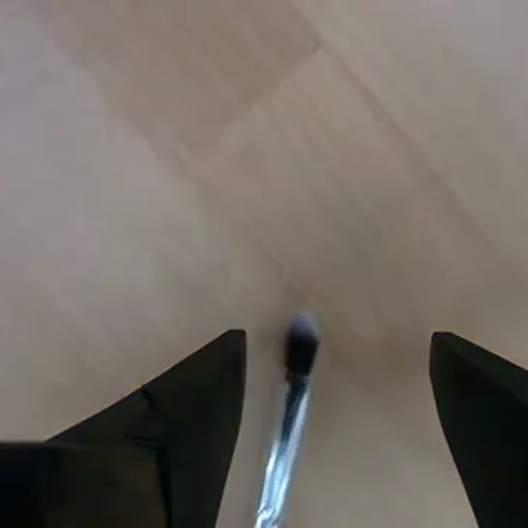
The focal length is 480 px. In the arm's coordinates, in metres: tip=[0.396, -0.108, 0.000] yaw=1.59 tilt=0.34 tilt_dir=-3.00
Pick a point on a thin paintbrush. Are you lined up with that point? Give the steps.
Thin paintbrush: at (289, 404)
Where the gripper would land: (336, 347)
Offset right in the picture ~ -0.012 m
Offset up in the picture ~ -0.014 m
Picture right, in the arm's axes = (cos(yaw), sin(yaw)) = (cos(1.59), sin(1.59)) = (-0.019, 1.000)
Picture up, in the arm's axes = (-sin(yaw), cos(yaw)) = (-1.000, -0.019)
Move = offset right * picture right + offset up * picture up = -0.012 * (-0.019, 1.000) + (-0.014) * (-1.000, -0.019) = (0.014, -0.012) m
New position = tip + move = (0.396, -0.108) + (0.014, -0.012) = (0.410, -0.120) m
Length of the move = sqrt(0.014**2 + (-0.012)**2) = 0.018 m
Lined up (within 0.02 m)? 0.018 < 0.02, so yes
